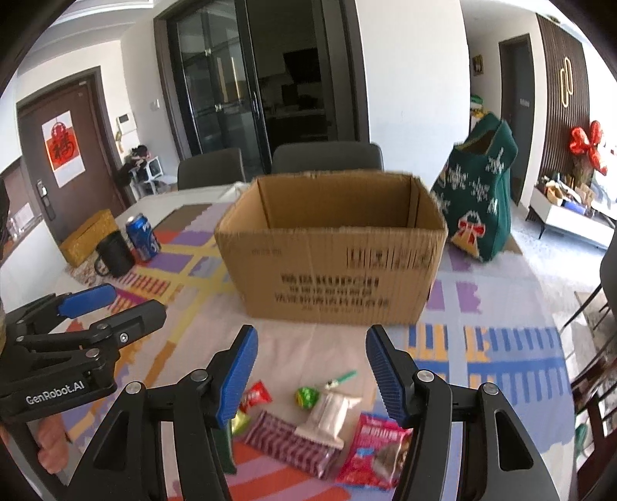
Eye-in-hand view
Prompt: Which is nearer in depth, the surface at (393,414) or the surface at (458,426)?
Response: the surface at (393,414)

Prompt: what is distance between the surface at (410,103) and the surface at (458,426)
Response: 1390 mm

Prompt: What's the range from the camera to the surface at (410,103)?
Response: 991 mm

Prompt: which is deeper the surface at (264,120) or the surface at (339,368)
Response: the surface at (264,120)

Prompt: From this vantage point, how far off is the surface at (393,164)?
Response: 1269 mm

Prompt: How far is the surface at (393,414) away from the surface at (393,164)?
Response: 1442 mm

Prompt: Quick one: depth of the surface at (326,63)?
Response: 1133 mm

